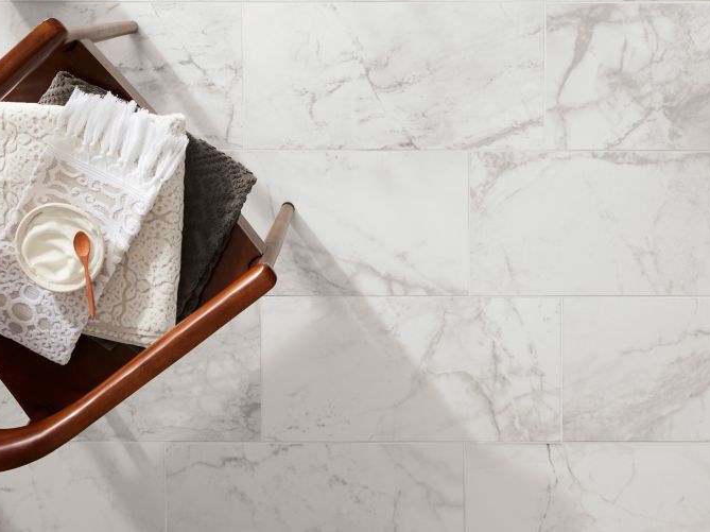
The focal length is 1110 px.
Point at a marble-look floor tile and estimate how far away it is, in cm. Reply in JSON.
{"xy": [411, 370], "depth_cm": 221.2}
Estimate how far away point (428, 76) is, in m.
2.183
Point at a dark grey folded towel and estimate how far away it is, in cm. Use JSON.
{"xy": [201, 201], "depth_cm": 183.6}
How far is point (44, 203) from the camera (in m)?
1.753
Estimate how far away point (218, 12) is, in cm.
216.9
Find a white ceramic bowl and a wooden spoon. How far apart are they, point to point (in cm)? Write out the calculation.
White ceramic bowl: at (86, 228), depth ~ 175.3 cm
Wooden spoon: at (84, 259), depth ~ 174.1 cm
Gap across the image ~ 4.9 cm
Depth gap = 175.3 - 174.1 = 1.2 cm
Straight-line distance = sqrt(gap across the image**2 + depth gap**2) = sqrt(4.9**2 + 1.2**2) = 5.0 cm
